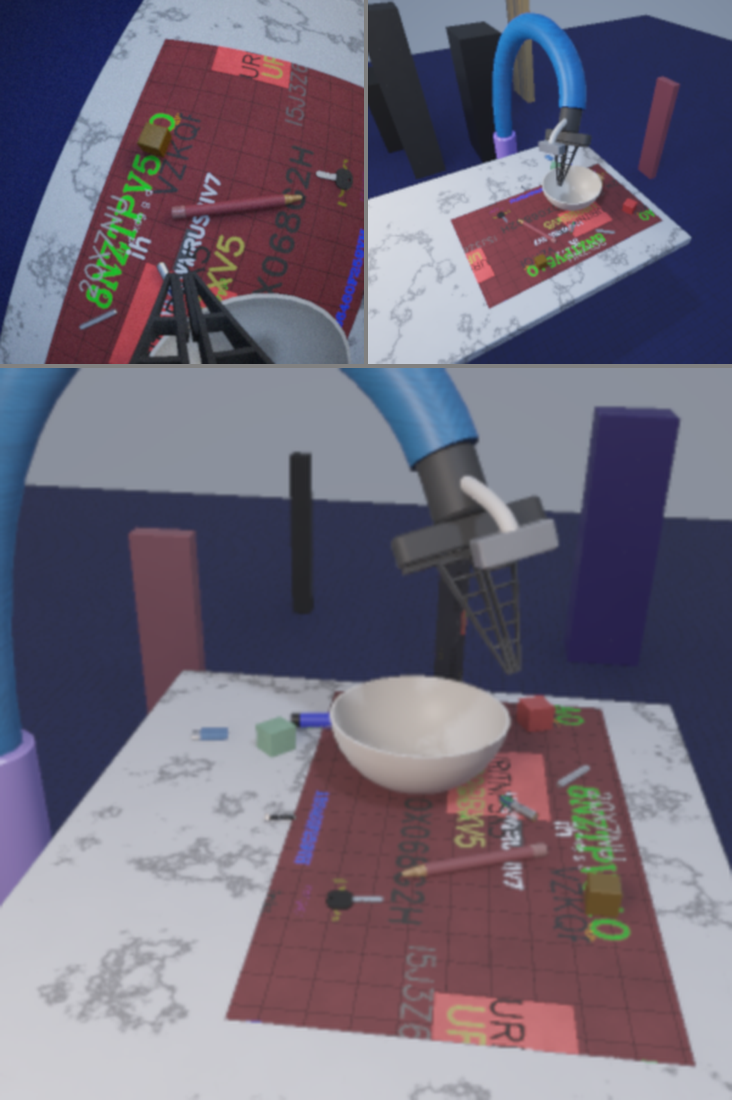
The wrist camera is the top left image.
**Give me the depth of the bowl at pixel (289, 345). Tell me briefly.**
About 21.9 cm from the camera.

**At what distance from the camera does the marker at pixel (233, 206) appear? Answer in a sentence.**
Its depth is about 26.0 cm.

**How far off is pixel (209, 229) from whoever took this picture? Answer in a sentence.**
Its depth is about 26.9 cm.

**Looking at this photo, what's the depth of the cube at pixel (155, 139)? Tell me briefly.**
About 27.2 cm from the camera.

